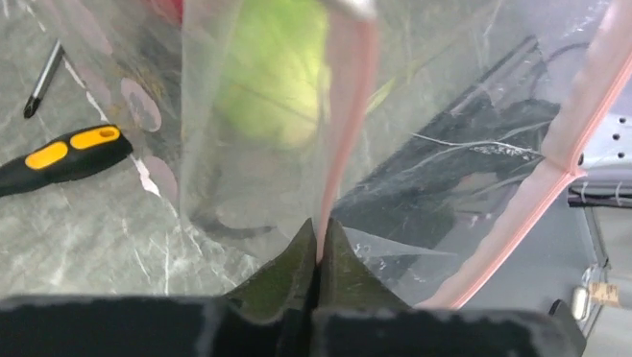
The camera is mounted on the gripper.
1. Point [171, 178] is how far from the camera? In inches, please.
12.7
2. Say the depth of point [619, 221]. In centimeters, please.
90.1
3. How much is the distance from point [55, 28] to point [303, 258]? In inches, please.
11.0
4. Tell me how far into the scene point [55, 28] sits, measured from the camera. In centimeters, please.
28.7
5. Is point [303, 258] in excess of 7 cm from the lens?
Yes
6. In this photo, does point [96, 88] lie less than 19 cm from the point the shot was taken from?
No
